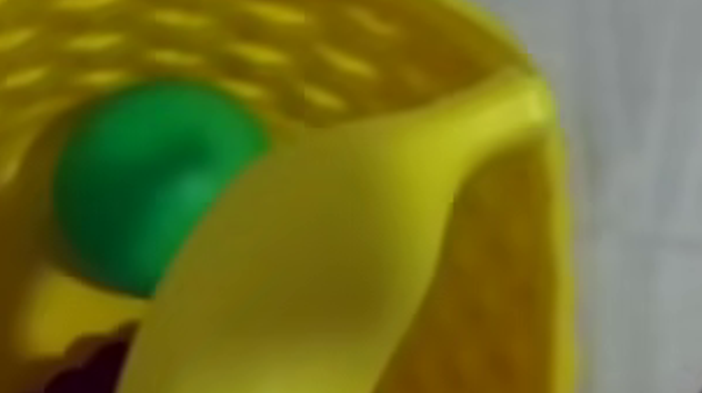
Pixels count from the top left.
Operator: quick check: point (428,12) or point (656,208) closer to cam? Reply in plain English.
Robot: Of point (428,12) and point (656,208), the lower depth value goes to point (428,12).
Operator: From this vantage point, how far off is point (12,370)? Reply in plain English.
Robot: The camera is separated from point (12,370) by 26.5 cm.
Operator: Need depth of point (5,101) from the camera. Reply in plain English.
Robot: The distance between the lens and point (5,101) is 25.9 cm.
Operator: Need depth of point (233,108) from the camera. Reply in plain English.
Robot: Relative to the camera, point (233,108) sits at a depth of 27.2 cm.
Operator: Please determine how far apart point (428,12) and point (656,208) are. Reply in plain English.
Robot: The estimated distance from point (656,208) to point (428,12) is 16.8 cm.
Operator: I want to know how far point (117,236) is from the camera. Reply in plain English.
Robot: Measured from the camera, point (117,236) is 25.6 cm away.
